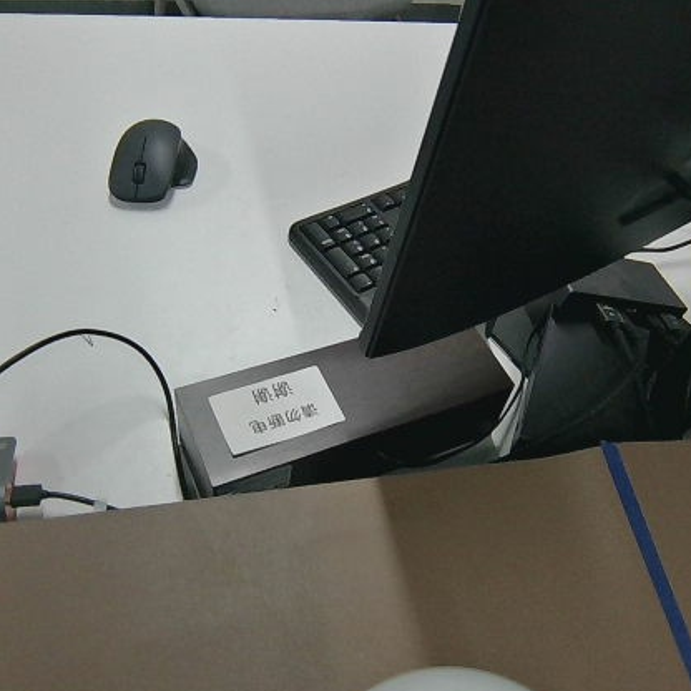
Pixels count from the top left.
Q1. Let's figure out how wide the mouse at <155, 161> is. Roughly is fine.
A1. 8 centimeters wide.

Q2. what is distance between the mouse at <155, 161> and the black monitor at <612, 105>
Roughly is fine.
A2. Around 46 centimeters.

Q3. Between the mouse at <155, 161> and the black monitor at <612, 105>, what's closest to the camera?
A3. The black monitor is closer to the camera.

